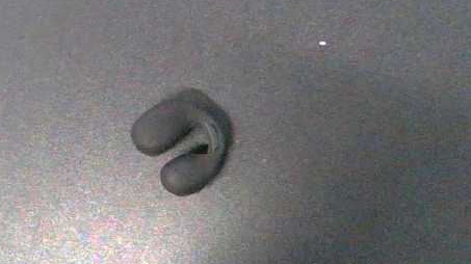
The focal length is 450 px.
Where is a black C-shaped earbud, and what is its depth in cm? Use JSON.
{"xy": [168, 121], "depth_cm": 12.3}
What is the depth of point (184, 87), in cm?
13.3
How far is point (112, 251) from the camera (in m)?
0.139
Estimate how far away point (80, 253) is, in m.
0.142
